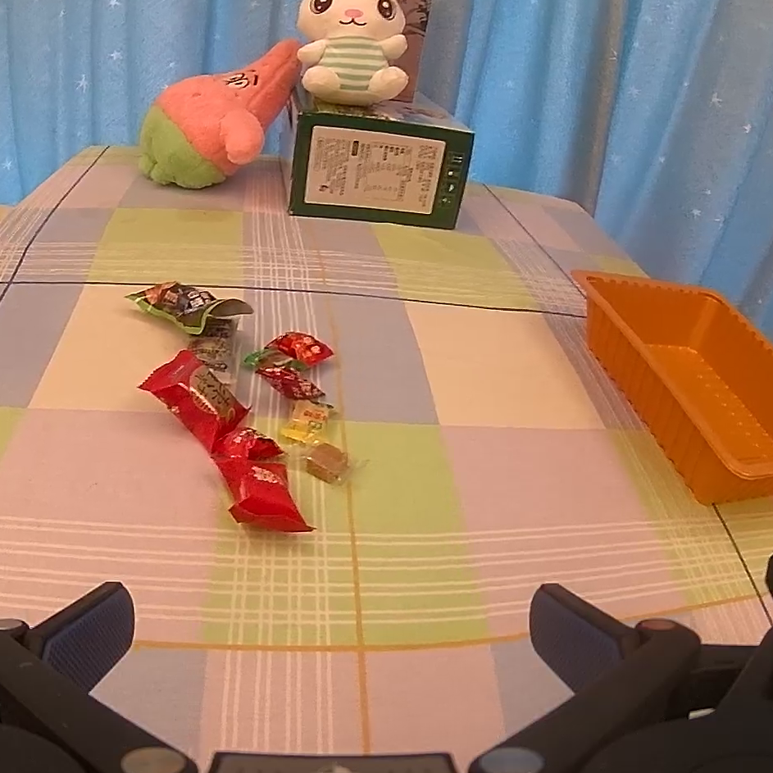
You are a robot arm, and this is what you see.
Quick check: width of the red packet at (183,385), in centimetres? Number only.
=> 3.6
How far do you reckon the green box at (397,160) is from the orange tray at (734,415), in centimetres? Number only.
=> 45.4
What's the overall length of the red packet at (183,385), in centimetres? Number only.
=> 6.2
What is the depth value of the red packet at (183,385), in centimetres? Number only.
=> 37.3
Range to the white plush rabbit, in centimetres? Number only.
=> 56.7
